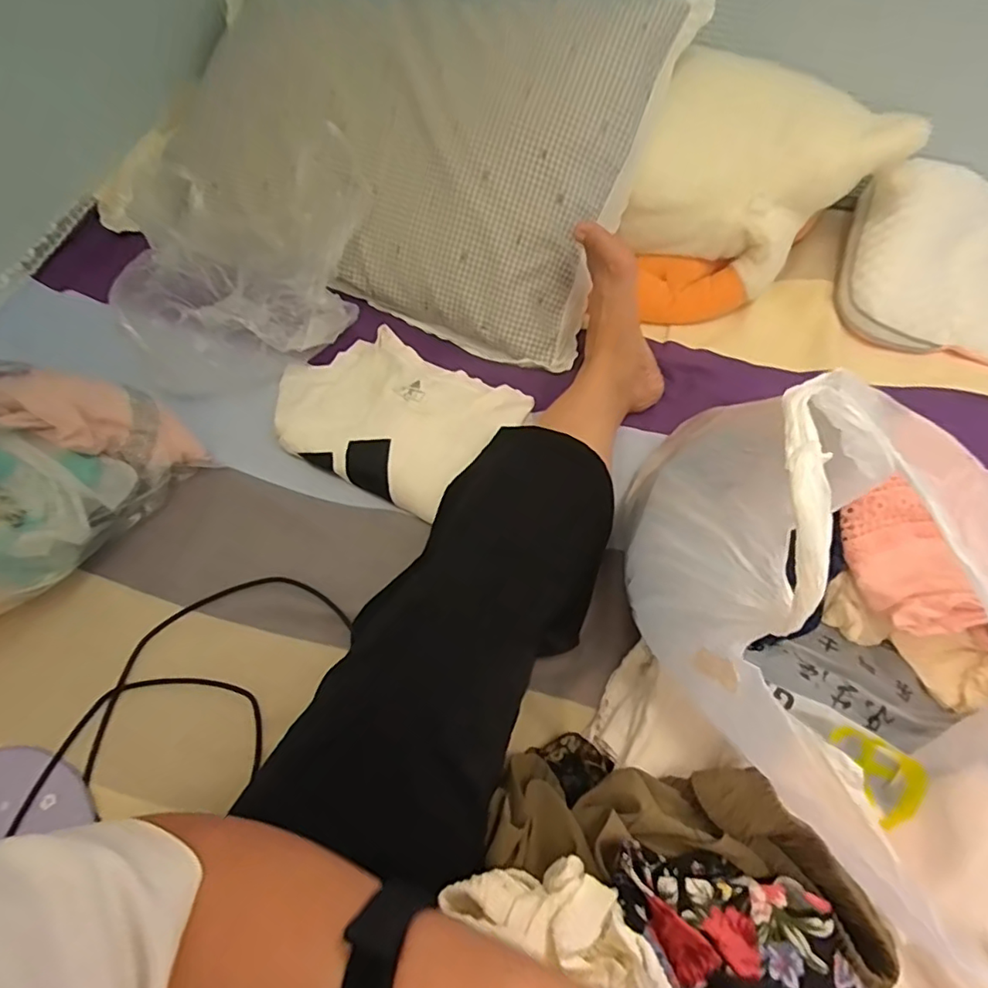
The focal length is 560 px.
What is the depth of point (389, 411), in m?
0.615
